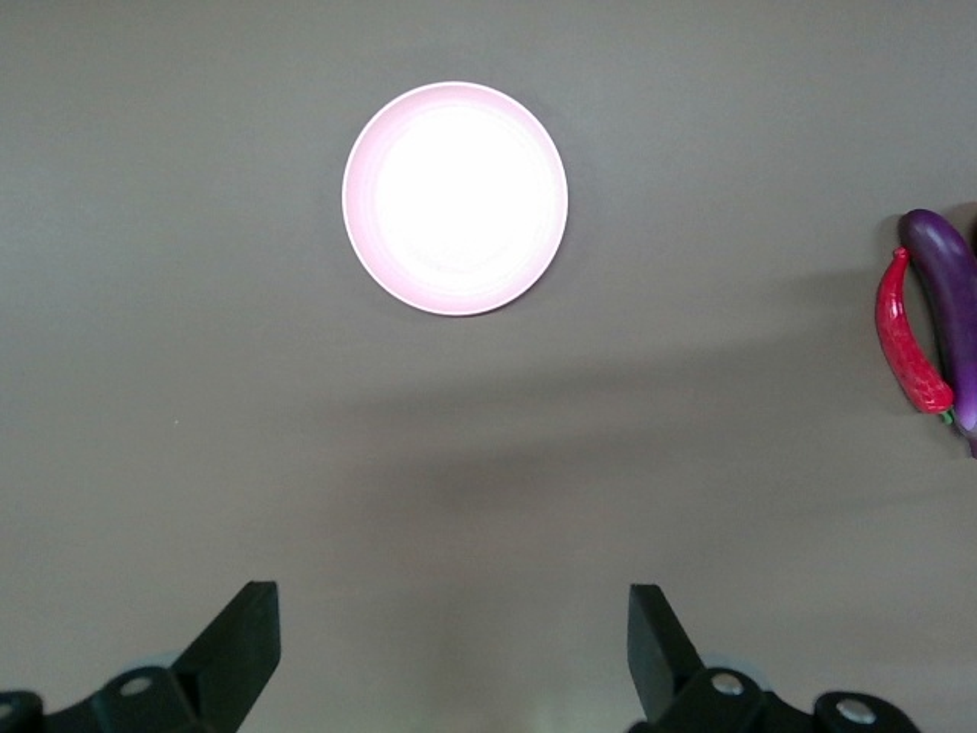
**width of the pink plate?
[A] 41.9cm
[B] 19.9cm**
B

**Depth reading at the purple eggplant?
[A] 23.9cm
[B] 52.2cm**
B

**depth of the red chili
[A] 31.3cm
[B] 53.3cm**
B

